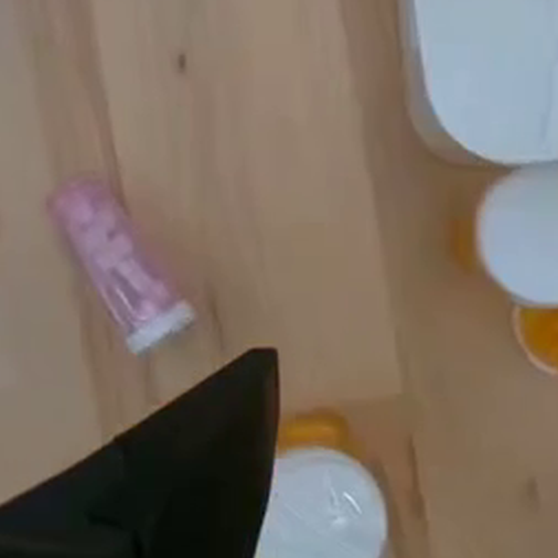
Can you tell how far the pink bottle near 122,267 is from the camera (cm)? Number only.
25.6

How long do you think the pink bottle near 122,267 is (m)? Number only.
0.066

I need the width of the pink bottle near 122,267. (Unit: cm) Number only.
2.1

